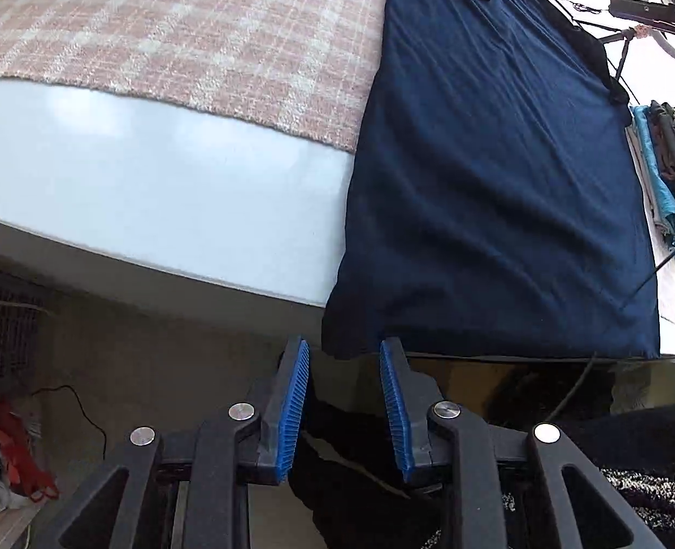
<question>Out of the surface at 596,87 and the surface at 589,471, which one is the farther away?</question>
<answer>The surface at 596,87.</answer>
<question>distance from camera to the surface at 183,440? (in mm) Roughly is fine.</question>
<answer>About 75 millimeters.</answer>
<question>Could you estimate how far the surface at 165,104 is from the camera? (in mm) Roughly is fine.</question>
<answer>About 137 millimeters.</answer>
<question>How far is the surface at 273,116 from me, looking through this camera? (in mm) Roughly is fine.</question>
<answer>About 159 millimeters.</answer>
